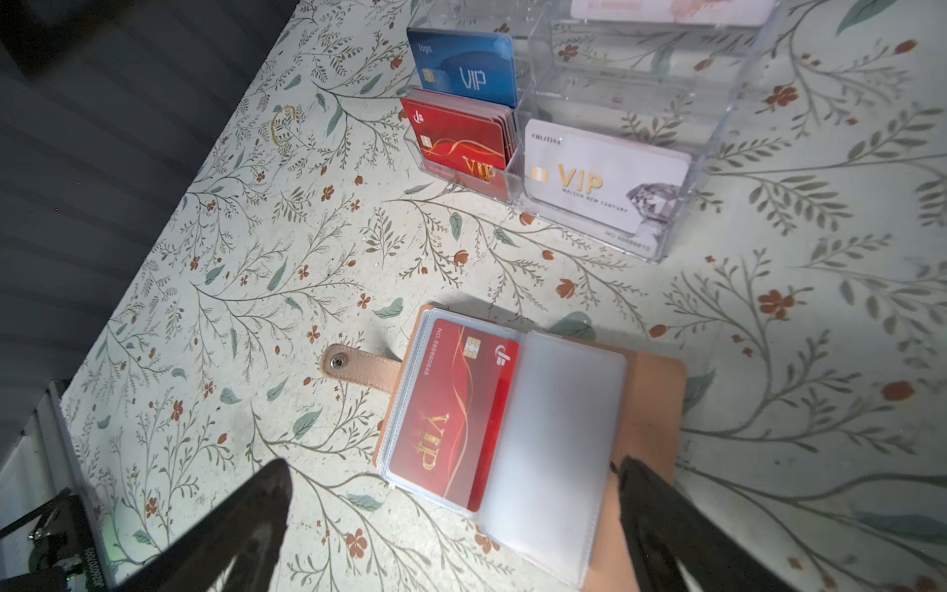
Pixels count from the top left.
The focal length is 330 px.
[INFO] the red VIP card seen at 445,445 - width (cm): 5.3
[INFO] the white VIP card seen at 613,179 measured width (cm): 4.4
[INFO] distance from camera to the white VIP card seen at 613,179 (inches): 6.8
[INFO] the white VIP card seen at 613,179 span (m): 0.084
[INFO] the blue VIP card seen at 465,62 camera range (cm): 20.6
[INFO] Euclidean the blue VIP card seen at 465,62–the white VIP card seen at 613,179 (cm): 11.4
